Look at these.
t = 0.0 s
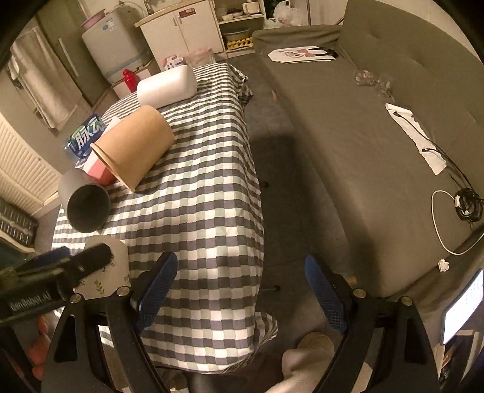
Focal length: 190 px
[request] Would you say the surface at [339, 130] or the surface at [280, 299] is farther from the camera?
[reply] The surface at [280, 299].
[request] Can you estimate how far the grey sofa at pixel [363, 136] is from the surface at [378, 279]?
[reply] Approx. 39.2 centimeters.
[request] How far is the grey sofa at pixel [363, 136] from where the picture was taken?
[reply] Approx. 43.8 centimeters.
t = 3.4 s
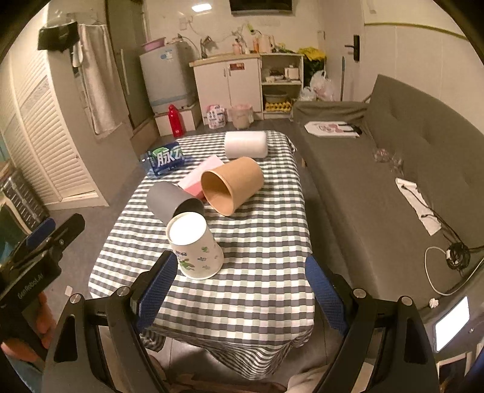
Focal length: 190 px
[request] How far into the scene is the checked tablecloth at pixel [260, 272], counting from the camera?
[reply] Approx. 25.0 centimeters.
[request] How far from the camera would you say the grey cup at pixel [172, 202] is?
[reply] Approx. 27.5 centimeters.
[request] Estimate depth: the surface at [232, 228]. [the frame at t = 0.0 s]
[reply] Approx. 17.1 centimeters.
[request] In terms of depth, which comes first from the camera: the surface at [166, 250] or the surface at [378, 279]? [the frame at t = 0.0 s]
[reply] The surface at [166, 250].
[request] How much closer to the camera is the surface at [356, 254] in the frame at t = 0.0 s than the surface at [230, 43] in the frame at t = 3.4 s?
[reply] 123.3 centimeters.
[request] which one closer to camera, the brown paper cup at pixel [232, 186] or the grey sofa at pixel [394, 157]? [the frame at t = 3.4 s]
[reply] The brown paper cup.
